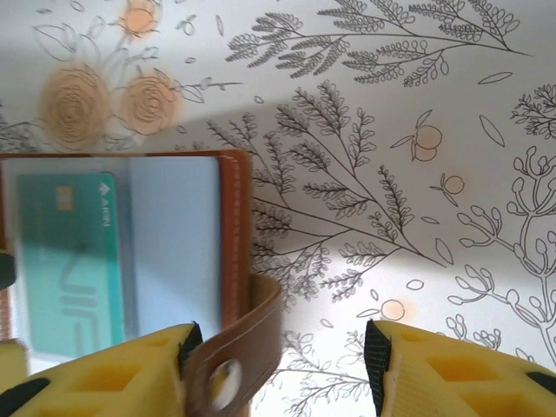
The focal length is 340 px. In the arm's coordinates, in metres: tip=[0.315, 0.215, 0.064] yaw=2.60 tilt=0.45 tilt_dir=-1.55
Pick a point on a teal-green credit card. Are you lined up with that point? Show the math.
Teal-green credit card: at (68, 262)
Going straight down, the gripper lands at: (313, 284)
Offset right in the picture: about -0.109 m
Offset up in the picture: about 0.009 m
Picture right, in the arm's axes = (cos(yaw), sin(yaw)) = (cos(2.60), sin(2.60)) = (-0.857, 0.516)
Picture up, in the arm's axes = (-sin(yaw), cos(yaw)) = (-0.516, -0.857)
Move = offset right * picture right + offset up * picture up = -0.109 * (-0.857, 0.516) + 0.009 * (-0.516, -0.857) = (0.089, -0.064) m
Target = tip + move = (0.315, 0.215) + (0.089, -0.064) = (0.404, 0.151) m
Length of the move = sqrt(0.089^2 + (-0.064)^2) = 0.110 m
Lined up (within 0.02 m)? 0.110 >= 0.02, so no
